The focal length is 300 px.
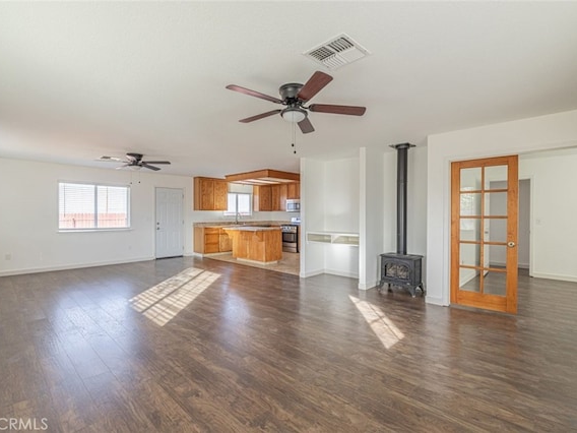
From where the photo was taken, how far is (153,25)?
1862 millimetres

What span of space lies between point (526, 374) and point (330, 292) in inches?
115

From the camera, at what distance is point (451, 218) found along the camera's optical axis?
4302mm

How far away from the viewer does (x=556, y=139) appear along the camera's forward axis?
3.43m

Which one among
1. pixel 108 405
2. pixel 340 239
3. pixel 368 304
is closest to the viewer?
pixel 108 405

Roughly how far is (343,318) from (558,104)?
131 inches

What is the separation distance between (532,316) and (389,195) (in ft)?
9.35

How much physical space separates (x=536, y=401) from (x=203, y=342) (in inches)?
112

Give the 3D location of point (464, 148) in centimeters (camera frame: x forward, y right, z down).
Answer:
(410, 242, -93)

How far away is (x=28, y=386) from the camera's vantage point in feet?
7.86

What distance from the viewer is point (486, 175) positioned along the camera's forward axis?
4107 mm

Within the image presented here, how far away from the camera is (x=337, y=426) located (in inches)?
75.1

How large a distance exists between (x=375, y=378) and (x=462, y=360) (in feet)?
3.02

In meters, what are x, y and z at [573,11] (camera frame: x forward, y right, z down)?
(1.69, 1.62, -1.17)

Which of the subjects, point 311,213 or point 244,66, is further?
point 311,213

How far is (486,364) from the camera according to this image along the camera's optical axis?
8.67 ft

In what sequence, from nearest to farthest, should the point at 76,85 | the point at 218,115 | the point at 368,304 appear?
the point at 76,85 → the point at 218,115 → the point at 368,304

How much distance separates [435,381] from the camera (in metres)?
2.38

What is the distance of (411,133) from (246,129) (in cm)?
236

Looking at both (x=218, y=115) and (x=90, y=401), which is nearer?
(x=90, y=401)

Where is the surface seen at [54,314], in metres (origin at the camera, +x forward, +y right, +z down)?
(4.08, -3.09, 1.29)

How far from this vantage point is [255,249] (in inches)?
320
